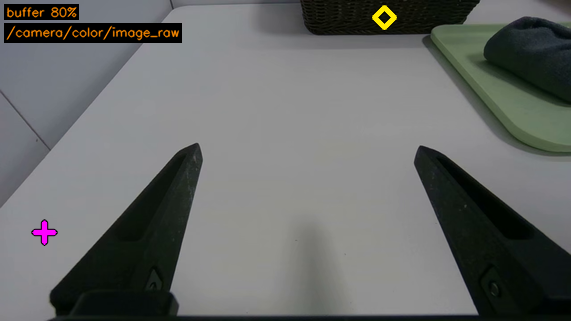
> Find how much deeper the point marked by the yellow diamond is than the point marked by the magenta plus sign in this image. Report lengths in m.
approx. 0.210 meters
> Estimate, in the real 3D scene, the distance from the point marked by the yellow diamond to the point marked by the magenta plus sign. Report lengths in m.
approx. 0.461 meters
